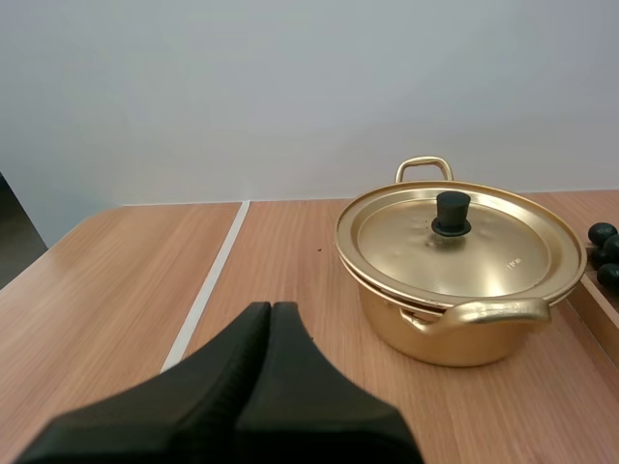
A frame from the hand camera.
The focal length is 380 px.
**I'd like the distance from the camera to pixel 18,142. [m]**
0.485

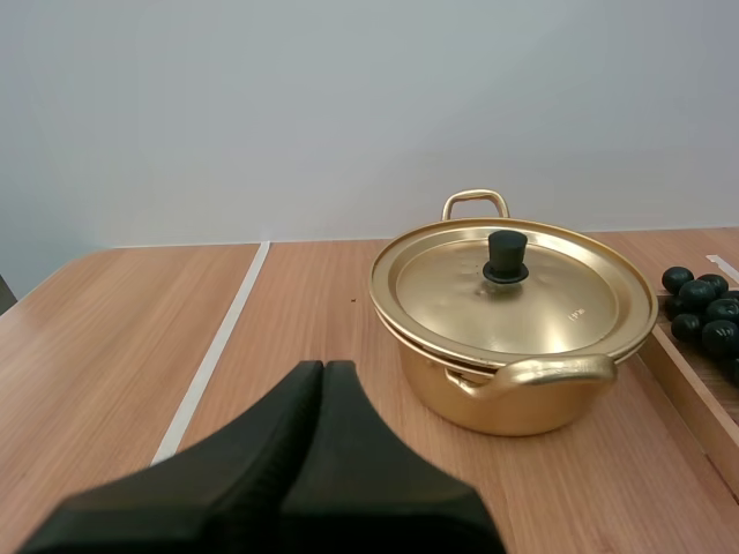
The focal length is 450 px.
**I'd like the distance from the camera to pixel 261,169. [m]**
0.461

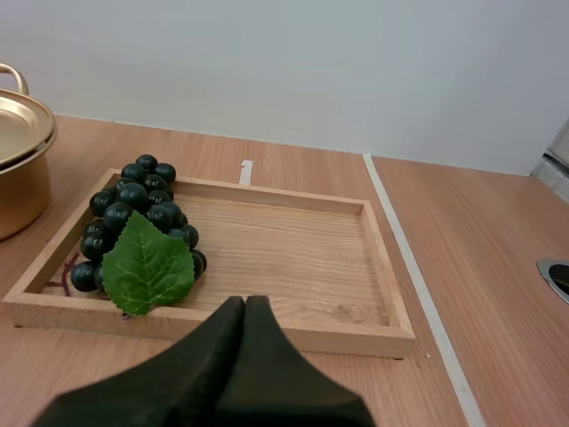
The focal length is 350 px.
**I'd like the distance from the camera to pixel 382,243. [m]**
0.304

